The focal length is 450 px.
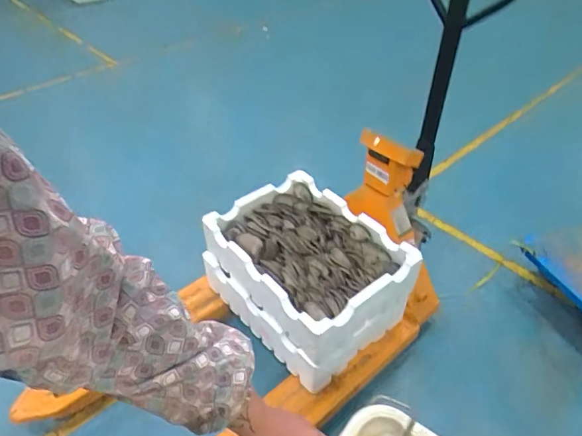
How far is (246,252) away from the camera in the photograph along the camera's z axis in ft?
4.554

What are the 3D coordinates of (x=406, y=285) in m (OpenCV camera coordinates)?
(0.336, 0.196, 1.315)

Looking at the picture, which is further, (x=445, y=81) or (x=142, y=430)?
(x=142, y=430)

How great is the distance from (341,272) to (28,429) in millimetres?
1031

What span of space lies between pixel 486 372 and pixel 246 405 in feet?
4.364

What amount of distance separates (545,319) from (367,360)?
767mm

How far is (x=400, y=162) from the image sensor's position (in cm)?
139.1

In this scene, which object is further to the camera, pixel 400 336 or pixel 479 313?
pixel 479 313

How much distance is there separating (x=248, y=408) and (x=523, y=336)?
1.476 metres

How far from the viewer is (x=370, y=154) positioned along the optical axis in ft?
4.750

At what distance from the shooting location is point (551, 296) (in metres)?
1.697

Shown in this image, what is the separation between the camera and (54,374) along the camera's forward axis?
1.046ft

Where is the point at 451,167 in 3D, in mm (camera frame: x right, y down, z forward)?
(852, -269, 2388)

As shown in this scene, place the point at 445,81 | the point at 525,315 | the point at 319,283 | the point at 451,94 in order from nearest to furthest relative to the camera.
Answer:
1. the point at 445,81
2. the point at 319,283
3. the point at 525,315
4. the point at 451,94

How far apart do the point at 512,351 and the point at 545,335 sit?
0.145m

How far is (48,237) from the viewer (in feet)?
0.847

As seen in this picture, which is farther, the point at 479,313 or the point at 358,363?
the point at 479,313

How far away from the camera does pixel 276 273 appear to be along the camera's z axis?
1352mm

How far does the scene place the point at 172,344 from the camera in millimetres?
418

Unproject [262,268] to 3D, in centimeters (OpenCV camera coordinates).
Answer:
(-8.6, 15.0, 134.9)

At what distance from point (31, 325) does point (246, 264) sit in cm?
111.3

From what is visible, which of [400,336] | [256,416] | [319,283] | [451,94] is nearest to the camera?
[256,416]

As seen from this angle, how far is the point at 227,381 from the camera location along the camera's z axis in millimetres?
461
